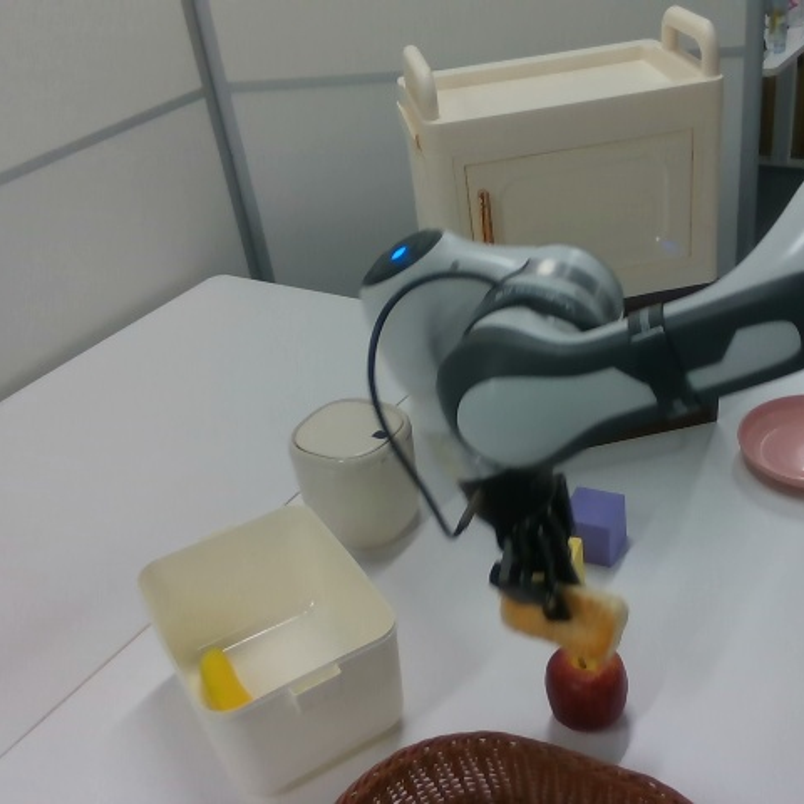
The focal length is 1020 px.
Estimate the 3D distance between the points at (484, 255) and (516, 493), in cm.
19.5
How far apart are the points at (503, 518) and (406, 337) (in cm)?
17.8
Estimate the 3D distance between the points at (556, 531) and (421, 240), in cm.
29.1
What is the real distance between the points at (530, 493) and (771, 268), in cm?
29.7
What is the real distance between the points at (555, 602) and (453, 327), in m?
0.28
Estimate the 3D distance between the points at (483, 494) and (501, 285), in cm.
18.6
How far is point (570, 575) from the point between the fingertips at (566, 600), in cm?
2.2
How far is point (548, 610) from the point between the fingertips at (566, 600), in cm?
3.5
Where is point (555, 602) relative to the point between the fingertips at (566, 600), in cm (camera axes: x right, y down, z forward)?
-1.2, -0.5, -3.4
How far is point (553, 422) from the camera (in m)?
0.61
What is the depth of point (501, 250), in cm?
69.8
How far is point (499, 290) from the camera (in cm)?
67.2
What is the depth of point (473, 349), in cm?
62.0
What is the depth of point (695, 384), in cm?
58.8
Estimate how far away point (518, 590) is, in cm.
80.8
